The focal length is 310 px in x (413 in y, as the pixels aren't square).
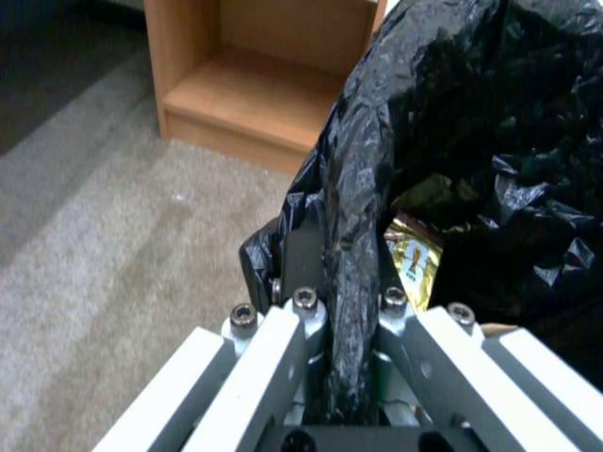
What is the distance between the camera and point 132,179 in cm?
56.1

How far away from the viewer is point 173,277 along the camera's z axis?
1.498 feet

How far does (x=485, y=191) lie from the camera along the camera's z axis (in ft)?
0.653

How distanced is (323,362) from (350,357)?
0.012m

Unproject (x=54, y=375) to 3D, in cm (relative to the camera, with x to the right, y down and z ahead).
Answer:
(-28.9, 13.2, 35.5)

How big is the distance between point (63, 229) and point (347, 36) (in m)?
0.674

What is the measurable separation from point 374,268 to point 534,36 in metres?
0.124

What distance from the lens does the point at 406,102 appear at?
114mm

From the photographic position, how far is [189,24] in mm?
641

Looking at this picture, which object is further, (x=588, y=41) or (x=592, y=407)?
(x=588, y=41)

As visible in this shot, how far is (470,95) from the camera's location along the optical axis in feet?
0.505

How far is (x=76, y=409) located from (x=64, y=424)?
0.046 ft

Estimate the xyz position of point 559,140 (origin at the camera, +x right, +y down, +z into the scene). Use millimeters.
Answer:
(142, -35, 166)

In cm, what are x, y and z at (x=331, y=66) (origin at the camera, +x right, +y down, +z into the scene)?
(8.1, -31.5, 80.7)

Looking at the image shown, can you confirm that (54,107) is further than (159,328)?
Yes

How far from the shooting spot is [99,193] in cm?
52.8

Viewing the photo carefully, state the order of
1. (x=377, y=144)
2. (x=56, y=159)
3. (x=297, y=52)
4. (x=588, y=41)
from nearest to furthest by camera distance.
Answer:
(x=377, y=144), (x=588, y=41), (x=56, y=159), (x=297, y=52)

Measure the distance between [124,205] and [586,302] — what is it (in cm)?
58.9

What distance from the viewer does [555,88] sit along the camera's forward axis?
0.499 ft

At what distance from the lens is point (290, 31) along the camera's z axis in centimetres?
78.5

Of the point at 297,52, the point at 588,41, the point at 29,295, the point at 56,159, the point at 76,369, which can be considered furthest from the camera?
the point at 297,52

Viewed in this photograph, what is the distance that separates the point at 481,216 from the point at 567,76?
80 mm

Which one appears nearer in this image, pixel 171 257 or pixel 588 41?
pixel 588 41
